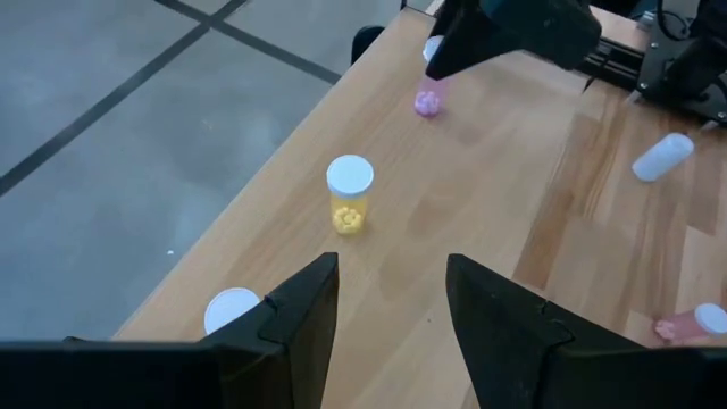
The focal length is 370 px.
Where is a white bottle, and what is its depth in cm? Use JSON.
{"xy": [667, 153], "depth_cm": 43.6}
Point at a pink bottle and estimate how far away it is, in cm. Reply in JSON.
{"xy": [702, 322], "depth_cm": 32.9}
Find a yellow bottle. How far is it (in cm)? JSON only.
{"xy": [349, 175], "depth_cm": 20.6}
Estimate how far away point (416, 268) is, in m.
0.245
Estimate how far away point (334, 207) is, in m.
0.234
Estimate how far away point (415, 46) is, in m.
0.351
